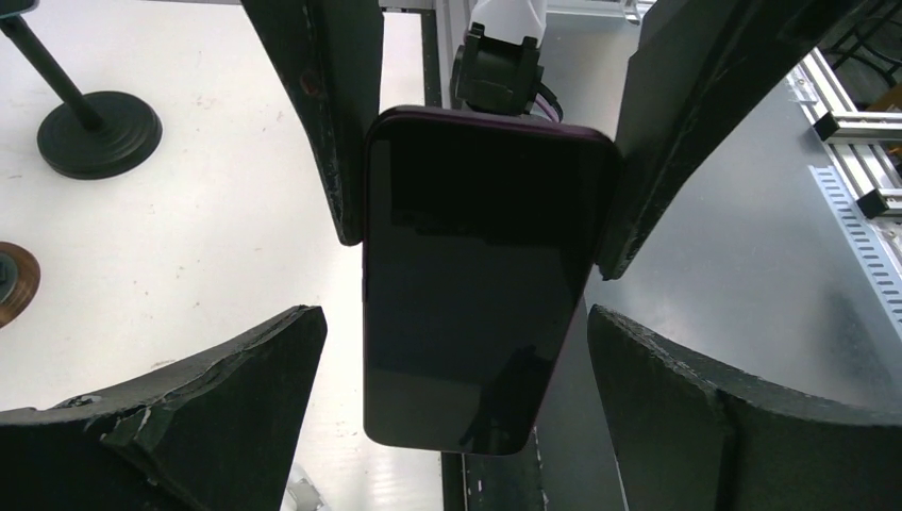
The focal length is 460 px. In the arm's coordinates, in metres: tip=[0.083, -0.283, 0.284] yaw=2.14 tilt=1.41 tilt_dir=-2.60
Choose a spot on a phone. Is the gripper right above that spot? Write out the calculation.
Phone: pixel (473, 277)
Where the gripper would land: (451, 322)
Error right in the image ≈ 0.006 m
Error up in the image ≈ 0.009 m
Image right, in the arm's axes = (cos(yaw), sin(yaw)) = (cos(2.14), sin(2.14)) = (-0.539, 0.842)
Image up, in the arm's axes = (-sin(yaw), cos(yaw)) = (-0.842, -0.539)
Move = error right * image right + error up * image up = 0.006 * (-0.539, 0.842) + 0.009 * (-0.842, -0.539) = (-0.011, 0.000) m
Goal = tip + move = (0.083, -0.283) + (-0.011, 0.000) = (0.072, -0.283) m
Length of the move = sqrt((-0.011)^2 + 0.000^2) = 0.011 m
Lined up (within 0.02 m)? 0.011 < 0.02, so yes
